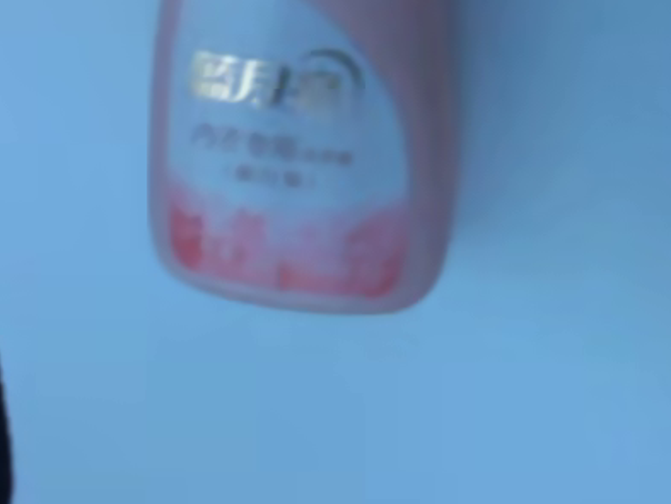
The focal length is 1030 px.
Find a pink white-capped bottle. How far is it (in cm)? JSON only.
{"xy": [303, 149], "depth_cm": 17.5}
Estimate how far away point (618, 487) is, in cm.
22.1
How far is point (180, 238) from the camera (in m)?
0.187
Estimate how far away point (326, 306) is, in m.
0.183
